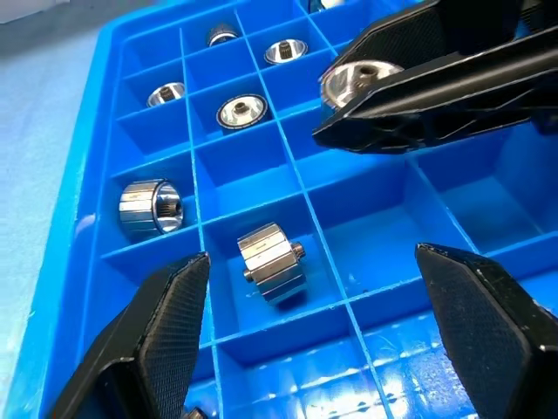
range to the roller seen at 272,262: 0.147 m
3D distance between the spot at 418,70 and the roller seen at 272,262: 0.090 m
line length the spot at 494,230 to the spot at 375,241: 0.055 m
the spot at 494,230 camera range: 0.161 m
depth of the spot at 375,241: 0.172 m
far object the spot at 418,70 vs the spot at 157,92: The spot at 157,92
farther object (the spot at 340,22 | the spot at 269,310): The spot at 340,22
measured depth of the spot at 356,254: 0.170 m
